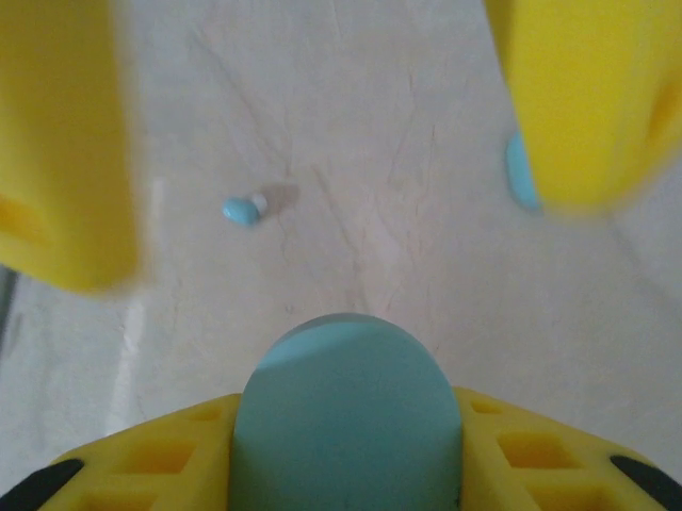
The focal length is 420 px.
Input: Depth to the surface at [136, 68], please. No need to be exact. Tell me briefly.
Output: Looking through the camera, the surface at [136, 68] is about 29 cm away.
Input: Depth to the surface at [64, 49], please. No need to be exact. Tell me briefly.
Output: Looking through the camera, the surface at [64, 49] is about 5 cm away.
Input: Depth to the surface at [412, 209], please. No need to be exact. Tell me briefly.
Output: Looking through the camera, the surface at [412, 209] is about 28 cm away.
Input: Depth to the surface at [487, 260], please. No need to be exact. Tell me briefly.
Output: Looking through the camera, the surface at [487, 260] is about 27 cm away.
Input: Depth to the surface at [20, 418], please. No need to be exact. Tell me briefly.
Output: Looking through the camera, the surface at [20, 418] is about 24 cm away.
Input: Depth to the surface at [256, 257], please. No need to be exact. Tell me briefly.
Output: Looking through the camera, the surface at [256, 257] is about 26 cm away.
